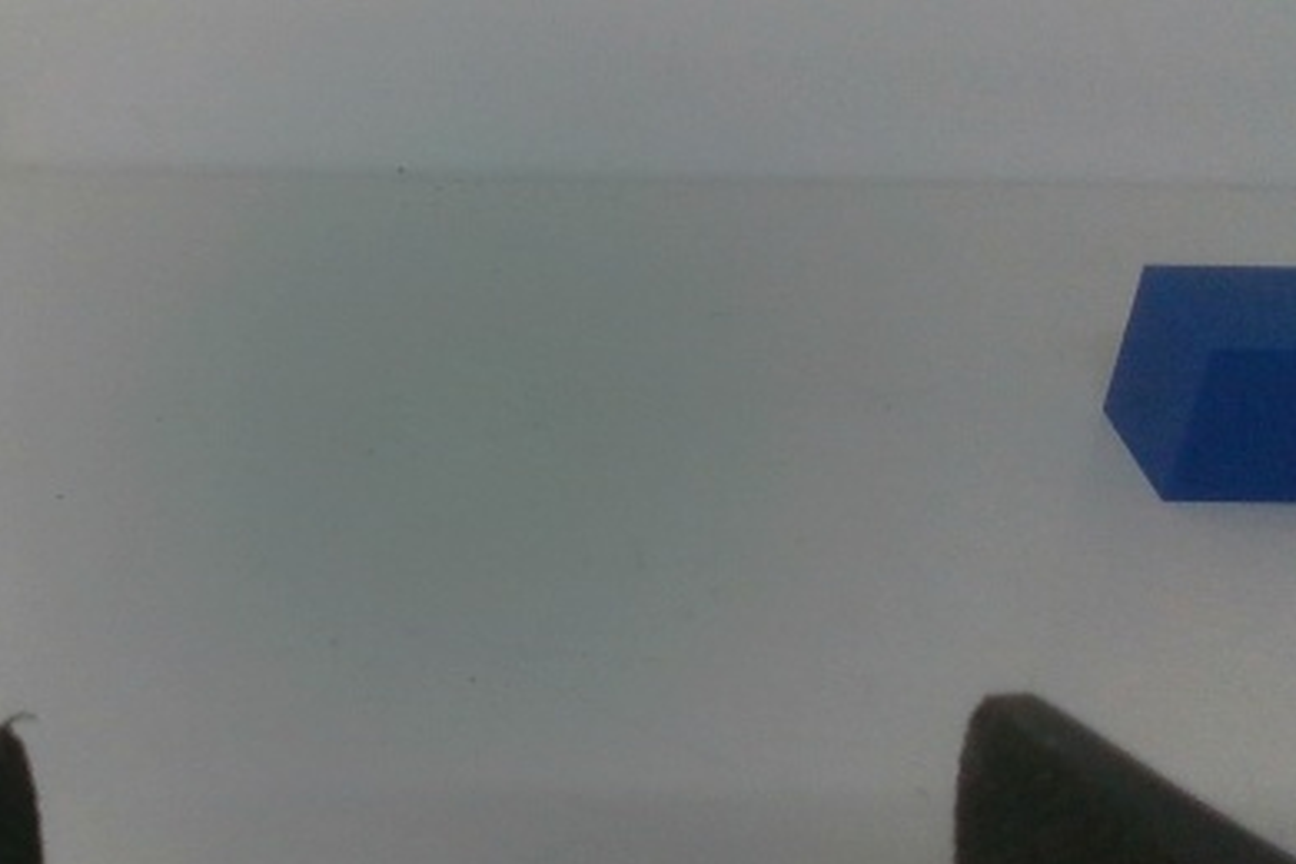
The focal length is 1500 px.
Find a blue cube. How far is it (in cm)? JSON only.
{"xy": [1251, 370], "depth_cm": 40.2}
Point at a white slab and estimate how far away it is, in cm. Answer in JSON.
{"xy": [496, 523], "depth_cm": 41.5}
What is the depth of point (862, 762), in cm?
34.0
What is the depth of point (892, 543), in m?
0.410
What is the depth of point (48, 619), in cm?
37.8
